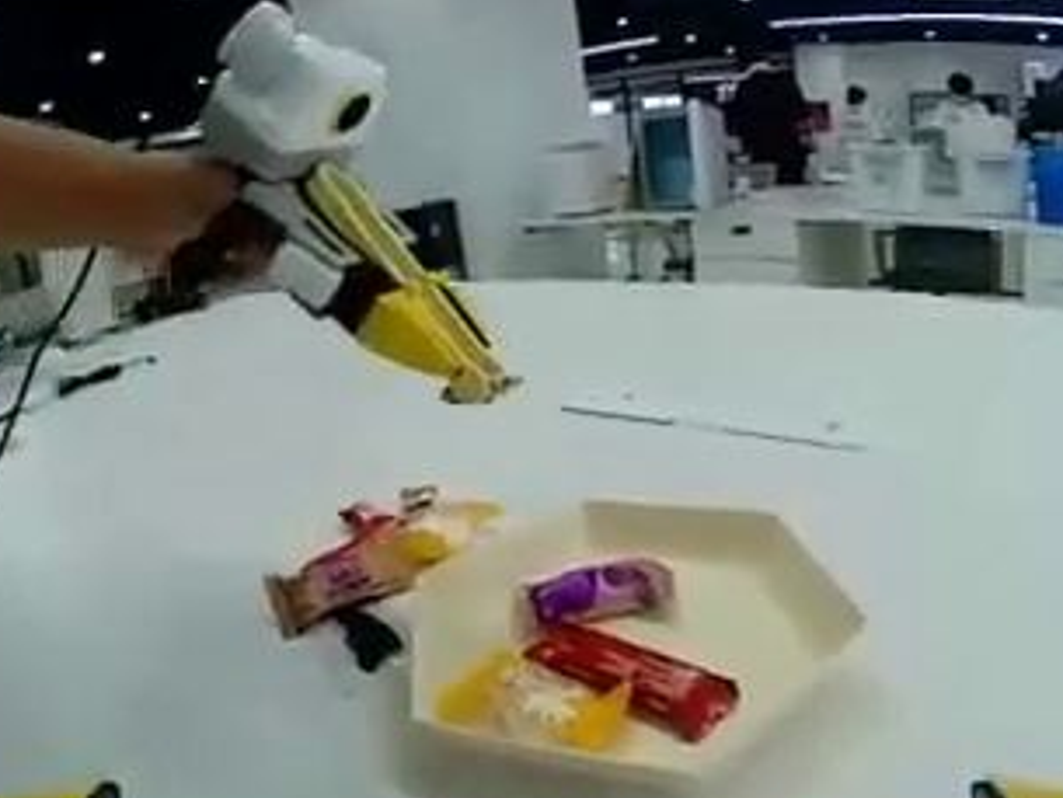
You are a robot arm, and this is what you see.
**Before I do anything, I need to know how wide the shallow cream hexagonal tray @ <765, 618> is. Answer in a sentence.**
The breadth of the shallow cream hexagonal tray @ <765, 618> is about 20.2 cm.

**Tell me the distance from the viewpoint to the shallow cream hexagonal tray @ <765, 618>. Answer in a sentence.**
The shallow cream hexagonal tray @ <765, 618> has a depth from the camera of 35.4 cm.

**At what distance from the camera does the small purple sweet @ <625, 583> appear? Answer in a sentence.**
Relative to the camera, the small purple sweet @ <625, 583> sits at a depth of 36.9 cm.

